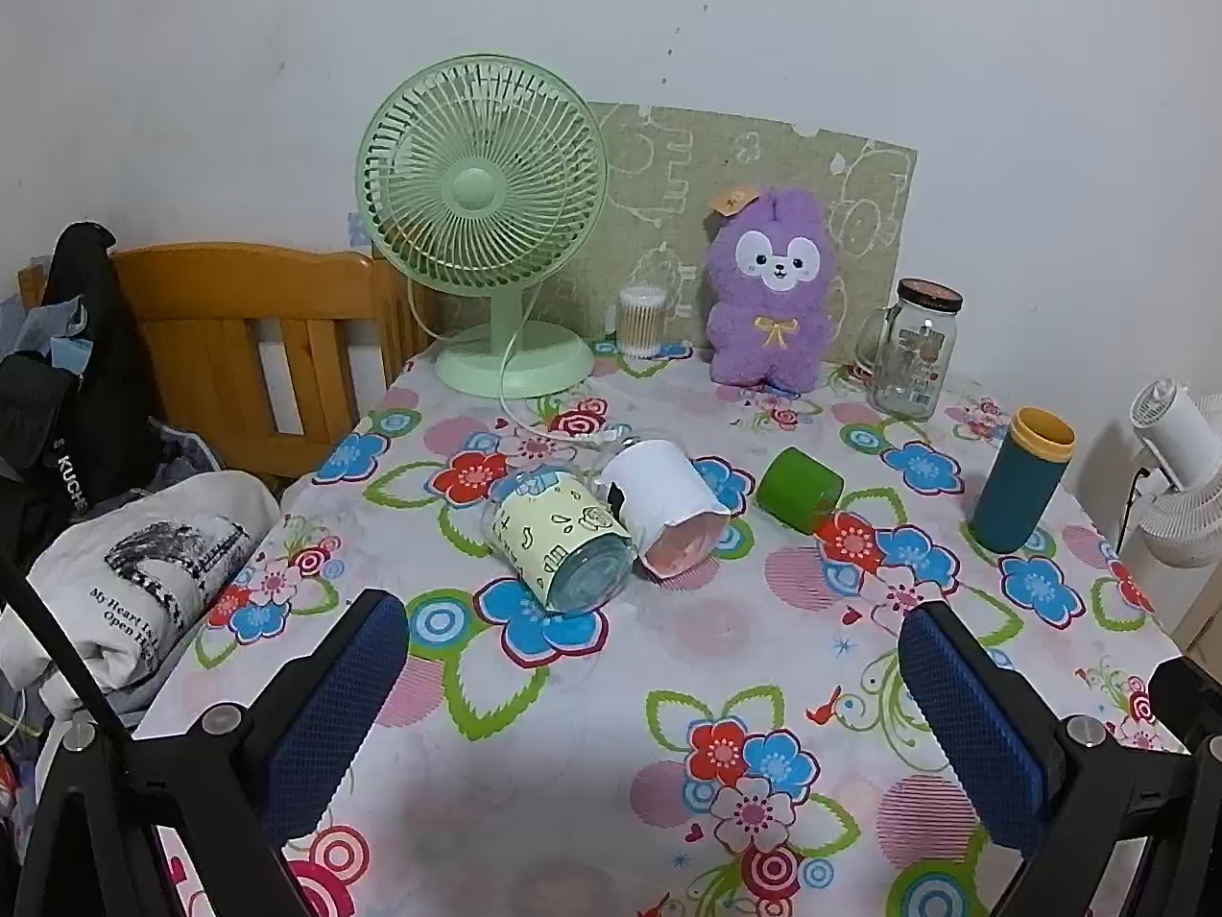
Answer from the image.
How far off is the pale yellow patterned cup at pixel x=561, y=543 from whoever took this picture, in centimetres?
31.5 cm

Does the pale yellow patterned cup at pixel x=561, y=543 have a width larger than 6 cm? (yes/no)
yes

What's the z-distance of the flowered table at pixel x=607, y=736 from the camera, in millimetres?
273 mm

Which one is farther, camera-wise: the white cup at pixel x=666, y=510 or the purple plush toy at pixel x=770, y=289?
the purple plush toy

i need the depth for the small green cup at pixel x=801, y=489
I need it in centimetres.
41.0 cm

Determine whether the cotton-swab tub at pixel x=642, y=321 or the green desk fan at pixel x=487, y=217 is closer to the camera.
the green desk fan

